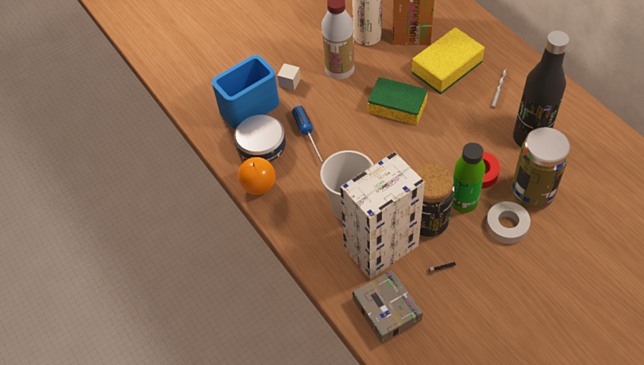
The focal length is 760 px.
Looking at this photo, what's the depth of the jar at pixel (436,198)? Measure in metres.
~1.10 m.
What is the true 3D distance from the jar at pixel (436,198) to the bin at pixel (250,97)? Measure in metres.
~0.38 m.
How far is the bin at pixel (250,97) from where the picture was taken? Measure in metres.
~1.29 m.
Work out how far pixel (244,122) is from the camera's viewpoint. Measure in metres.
~1.30 m.
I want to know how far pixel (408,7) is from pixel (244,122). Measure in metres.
~0.36 m.
